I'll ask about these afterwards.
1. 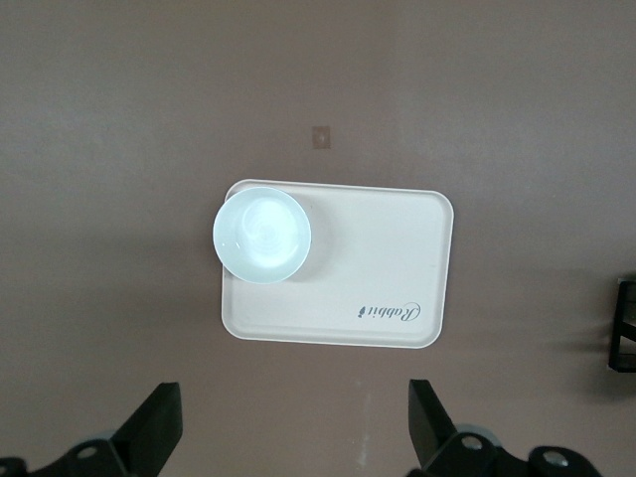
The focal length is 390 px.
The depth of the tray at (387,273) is 53.2 cm.
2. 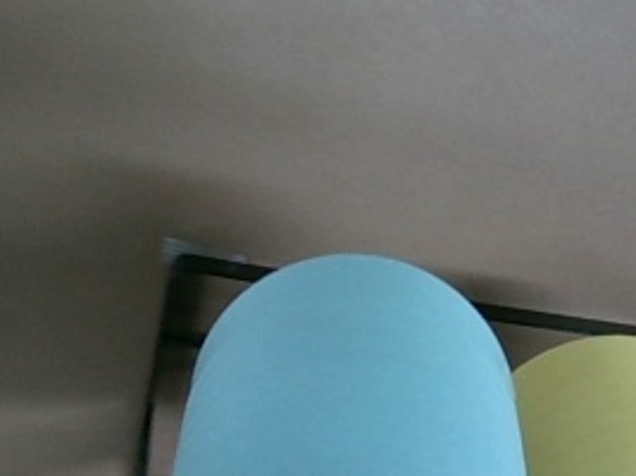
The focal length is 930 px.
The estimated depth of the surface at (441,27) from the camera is 30.5 cm.
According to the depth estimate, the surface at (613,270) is 34.1 cm from the camera.
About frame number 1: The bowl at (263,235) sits 50.7 cm from the camera.
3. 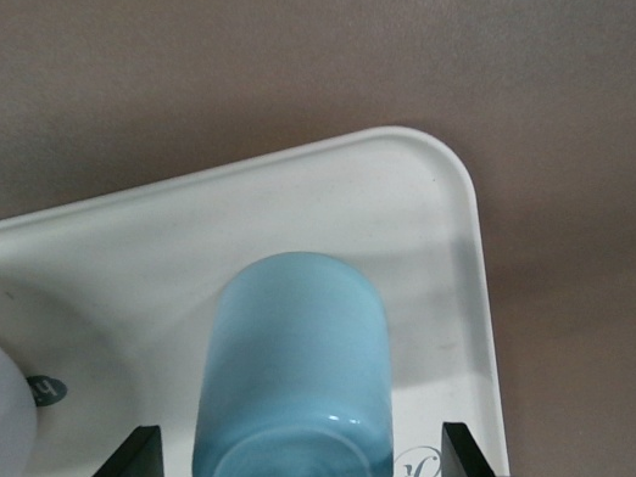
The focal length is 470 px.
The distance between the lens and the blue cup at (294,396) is 12.1 cm.
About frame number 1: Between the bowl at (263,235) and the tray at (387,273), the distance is 17.7 cm.
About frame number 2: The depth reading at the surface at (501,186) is 32.5 cm.
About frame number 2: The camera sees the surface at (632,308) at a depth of 34.8 cm.
